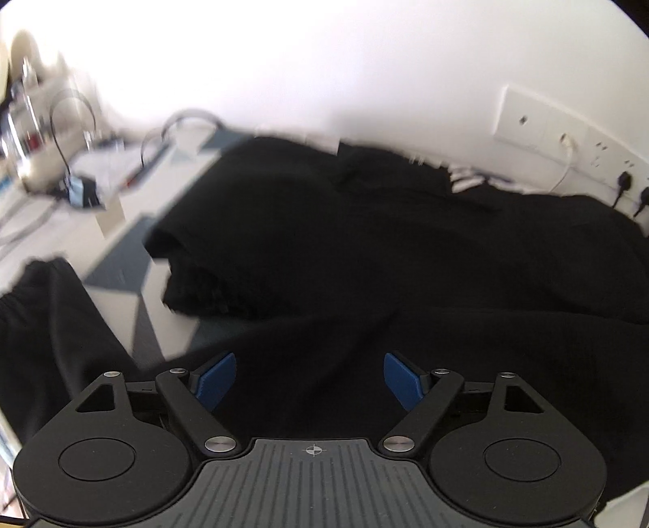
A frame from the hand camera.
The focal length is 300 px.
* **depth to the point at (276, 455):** 5.3 cm
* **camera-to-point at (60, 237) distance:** 29.0 cm
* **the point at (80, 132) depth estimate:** 42.5 cm
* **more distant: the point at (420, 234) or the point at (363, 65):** The point at (363, 65)
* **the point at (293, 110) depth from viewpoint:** 41.2 cm
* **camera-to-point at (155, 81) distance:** 38.1 cm
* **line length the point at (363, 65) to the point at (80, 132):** 55.0 cm
